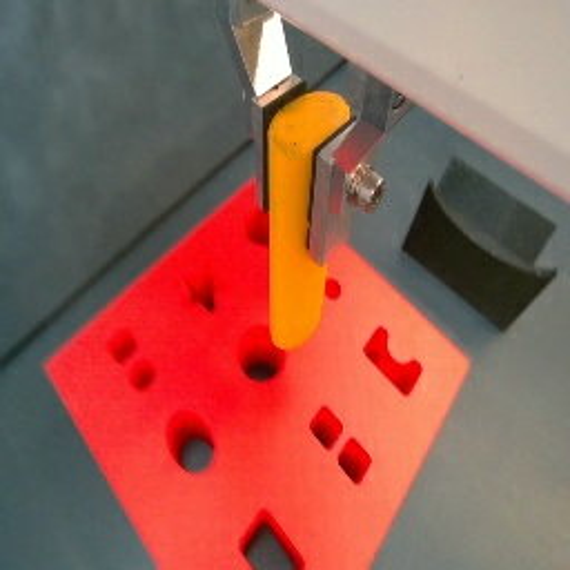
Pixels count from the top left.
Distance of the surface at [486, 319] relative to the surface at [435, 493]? 15.0 centimeters
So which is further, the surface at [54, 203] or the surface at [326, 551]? The surface at [54, 203] is the farther one.
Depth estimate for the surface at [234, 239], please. Roughly 31.2 centimeters.
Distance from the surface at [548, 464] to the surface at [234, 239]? About 30.4 centimeters apart.
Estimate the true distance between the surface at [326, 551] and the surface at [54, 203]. Best guess: 31.3 centimeters.
